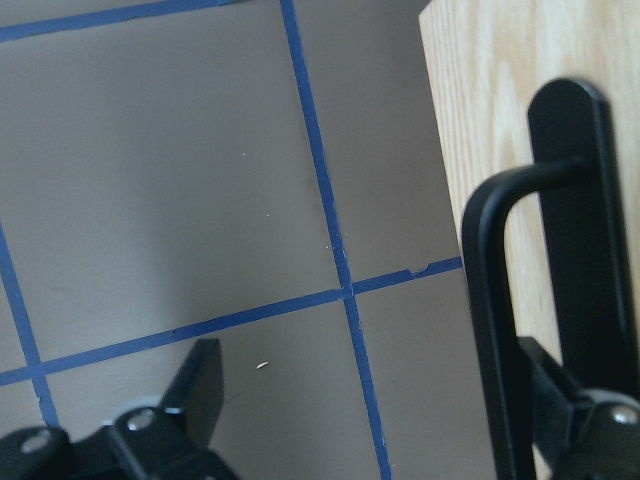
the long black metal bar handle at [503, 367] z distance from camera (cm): 13.1
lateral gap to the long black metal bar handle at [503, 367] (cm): right: 3.8
